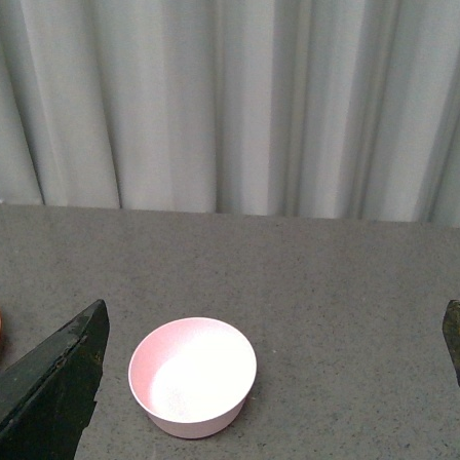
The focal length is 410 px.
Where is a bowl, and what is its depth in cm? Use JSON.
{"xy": [194, 377], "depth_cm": 42.8}
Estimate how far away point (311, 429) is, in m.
0.382
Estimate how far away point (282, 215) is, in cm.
77.8
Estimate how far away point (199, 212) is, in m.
0.753
